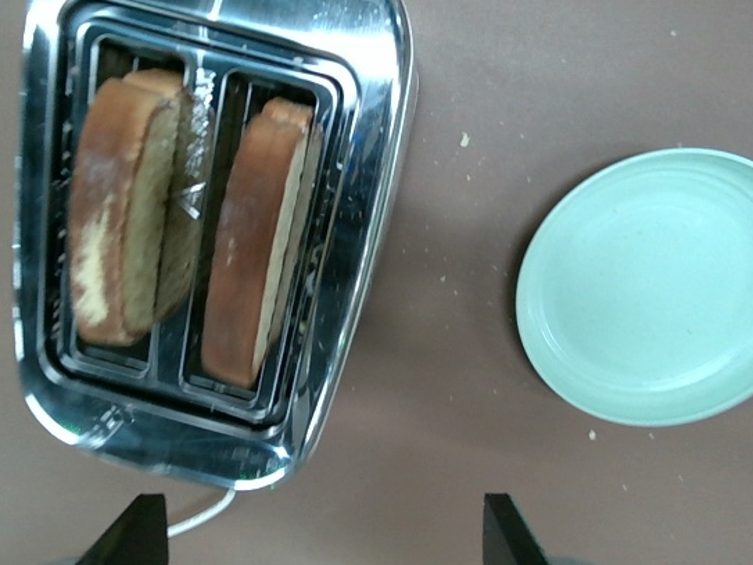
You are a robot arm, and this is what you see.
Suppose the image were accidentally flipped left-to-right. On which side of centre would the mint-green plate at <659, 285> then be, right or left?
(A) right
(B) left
B
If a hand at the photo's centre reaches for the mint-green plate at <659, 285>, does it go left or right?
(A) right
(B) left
A
